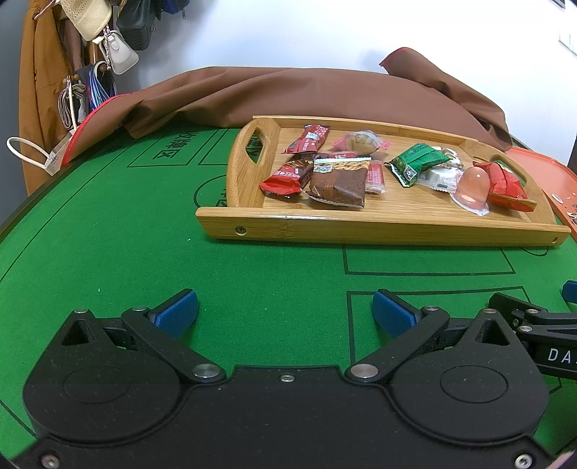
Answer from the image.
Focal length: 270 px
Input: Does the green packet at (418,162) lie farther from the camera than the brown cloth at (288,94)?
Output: Nope
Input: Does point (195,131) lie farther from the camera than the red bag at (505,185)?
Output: Yep
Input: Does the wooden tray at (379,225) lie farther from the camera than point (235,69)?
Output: Nope
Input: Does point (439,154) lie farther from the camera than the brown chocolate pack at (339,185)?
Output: Yep
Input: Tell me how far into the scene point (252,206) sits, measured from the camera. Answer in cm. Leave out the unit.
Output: 20.7
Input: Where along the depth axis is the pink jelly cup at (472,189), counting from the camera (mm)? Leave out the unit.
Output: 217
